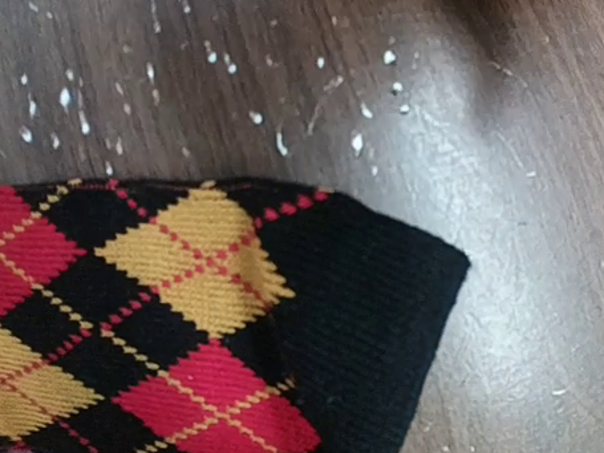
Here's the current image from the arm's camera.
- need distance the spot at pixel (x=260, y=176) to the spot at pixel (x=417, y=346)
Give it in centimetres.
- Approx. 5.4 centimetres
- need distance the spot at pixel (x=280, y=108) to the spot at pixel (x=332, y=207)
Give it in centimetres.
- Approx. 3.3 centimetres
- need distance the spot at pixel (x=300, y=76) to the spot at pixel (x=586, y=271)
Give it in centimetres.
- Approx. 9.7 centimetres
